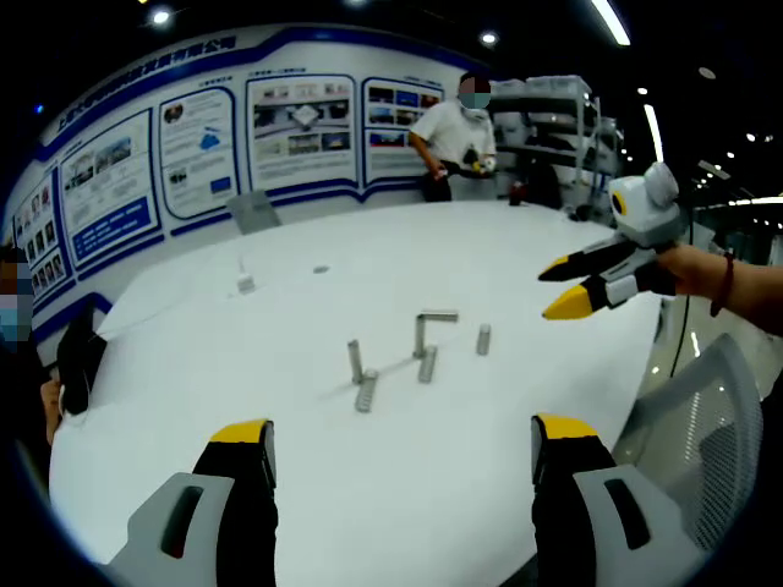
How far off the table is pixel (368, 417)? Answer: 0.000 metres
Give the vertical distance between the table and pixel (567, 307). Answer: 0.114 metres
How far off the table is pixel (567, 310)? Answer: 0.111 metres
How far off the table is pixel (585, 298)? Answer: 0.128 metres
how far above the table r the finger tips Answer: 0.118 metres
